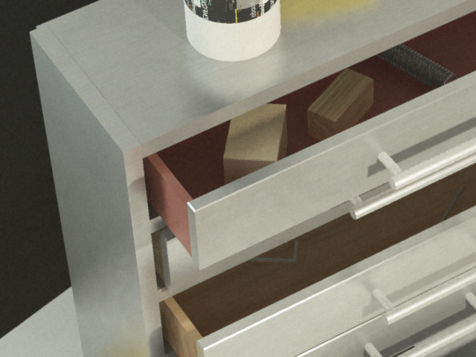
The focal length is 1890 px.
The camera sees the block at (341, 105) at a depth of 1.5 m.
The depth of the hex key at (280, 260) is 1.7 m.
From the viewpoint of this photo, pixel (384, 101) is 1.6 m away.
